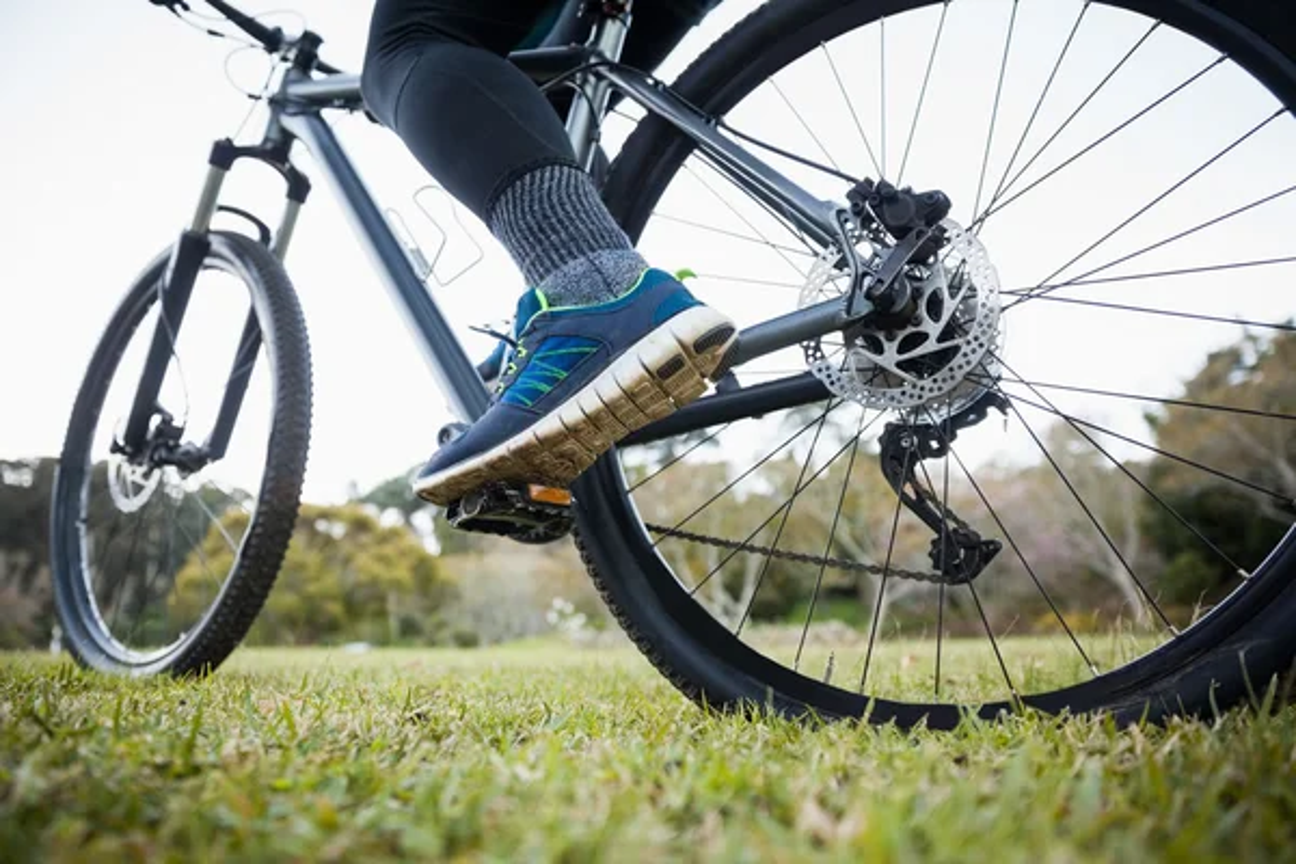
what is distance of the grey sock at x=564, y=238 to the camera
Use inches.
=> Approximately 36 inches.
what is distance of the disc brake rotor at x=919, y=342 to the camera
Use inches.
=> Approximately 38 inches.
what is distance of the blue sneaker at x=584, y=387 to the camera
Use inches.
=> Approximately 34 inches.
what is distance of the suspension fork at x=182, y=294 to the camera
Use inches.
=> Approximately 60 inches.
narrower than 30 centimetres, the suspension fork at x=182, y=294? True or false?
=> true
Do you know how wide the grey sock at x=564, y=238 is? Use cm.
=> Roughly 9 centimetres.
